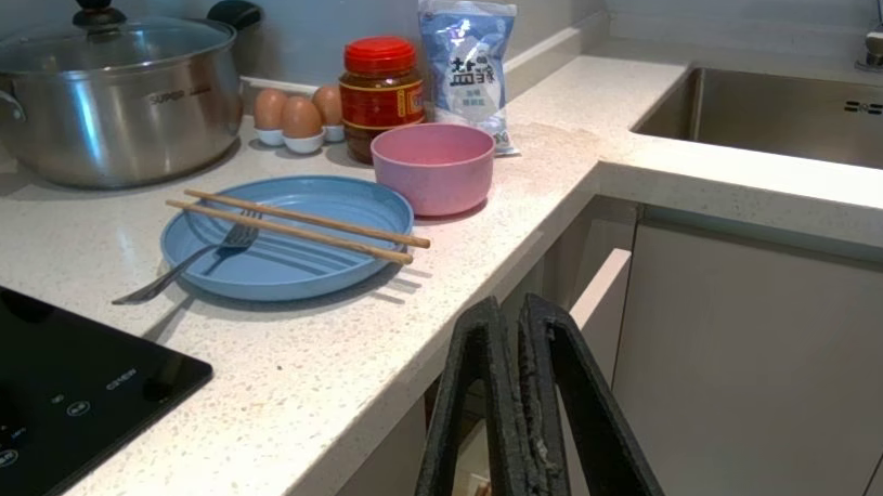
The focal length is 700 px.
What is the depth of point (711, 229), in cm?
75.4
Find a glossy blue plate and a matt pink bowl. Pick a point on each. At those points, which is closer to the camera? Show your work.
Glossy blue plate: pixel (287, 270), depth ≈ 55.6 cm
Matt pink bowl: pixel (437, 180), depth ≈ 61.5 cm
Compare the depths: 55.6 < 61.5
Closer to the camera: glossy blue plate
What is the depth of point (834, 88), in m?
1.03
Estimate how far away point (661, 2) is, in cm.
117.8
